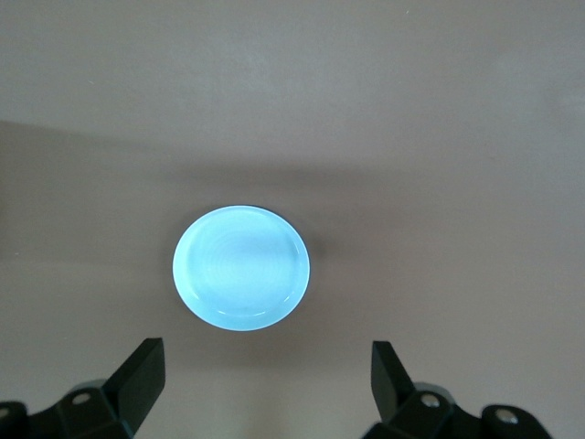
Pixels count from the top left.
Measure the gap from the fingertips to the plate near (240, 261).
13.4 inches
